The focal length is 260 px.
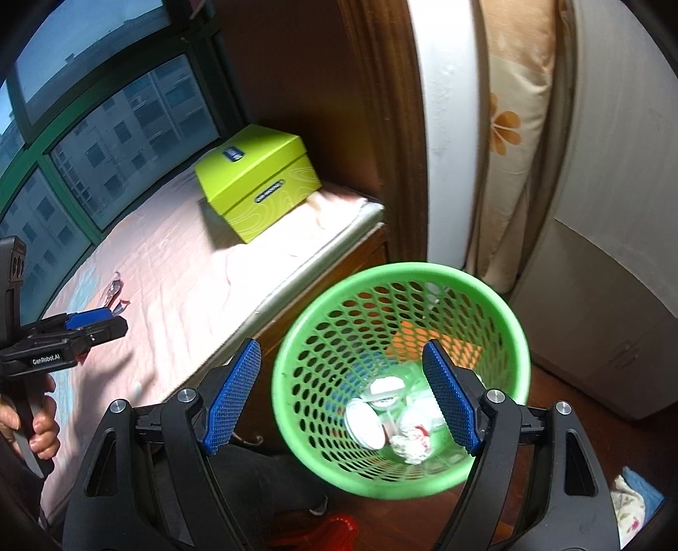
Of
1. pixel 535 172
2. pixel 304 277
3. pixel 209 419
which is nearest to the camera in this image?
pixel 209 419

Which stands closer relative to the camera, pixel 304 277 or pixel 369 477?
pixel 369 477

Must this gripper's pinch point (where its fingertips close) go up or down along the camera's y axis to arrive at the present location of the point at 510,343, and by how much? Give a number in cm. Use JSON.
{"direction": "down", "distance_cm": 3.2}

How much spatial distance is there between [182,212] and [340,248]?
1.301ft

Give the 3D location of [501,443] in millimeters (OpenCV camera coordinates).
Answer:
(43, 46, 49)

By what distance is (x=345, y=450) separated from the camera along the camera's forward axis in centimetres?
27.8

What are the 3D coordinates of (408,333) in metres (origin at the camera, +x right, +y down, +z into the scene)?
(0.107, 0.094, 0.400)

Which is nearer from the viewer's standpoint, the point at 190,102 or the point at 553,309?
the point at 553,309

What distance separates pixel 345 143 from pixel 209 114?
2.430 ft

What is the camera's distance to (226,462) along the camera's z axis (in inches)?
11.66

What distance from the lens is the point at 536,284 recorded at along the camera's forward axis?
46.3 cm

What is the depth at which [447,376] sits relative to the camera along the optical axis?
0.279 ft

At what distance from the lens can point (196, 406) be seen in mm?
66

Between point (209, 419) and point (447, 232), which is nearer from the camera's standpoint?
point (209, 419)

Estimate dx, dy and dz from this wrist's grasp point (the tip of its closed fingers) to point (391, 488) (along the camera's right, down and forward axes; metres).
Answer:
(0.040, 0.141, 0.031)

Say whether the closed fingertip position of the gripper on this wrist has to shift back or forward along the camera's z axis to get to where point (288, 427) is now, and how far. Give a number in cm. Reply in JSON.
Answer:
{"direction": "forward", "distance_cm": 9.9}

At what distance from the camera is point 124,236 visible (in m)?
0.53

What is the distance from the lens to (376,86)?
21.3 centimetres

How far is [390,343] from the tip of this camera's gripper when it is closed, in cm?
31.4

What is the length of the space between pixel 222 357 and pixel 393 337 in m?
0.27

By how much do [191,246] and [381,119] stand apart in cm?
34.6

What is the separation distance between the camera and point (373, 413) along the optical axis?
351 millimetres

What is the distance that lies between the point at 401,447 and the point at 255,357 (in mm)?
305

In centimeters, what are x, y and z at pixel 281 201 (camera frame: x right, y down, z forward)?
(-8.1, -9.9, 33.7)

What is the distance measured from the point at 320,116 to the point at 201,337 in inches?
11.92

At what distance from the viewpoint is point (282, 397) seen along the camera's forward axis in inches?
10.03

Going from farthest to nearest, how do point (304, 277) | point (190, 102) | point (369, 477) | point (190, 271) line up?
point (190, 102)
point (190, 271)
point (304, 277)
point (369, 477)
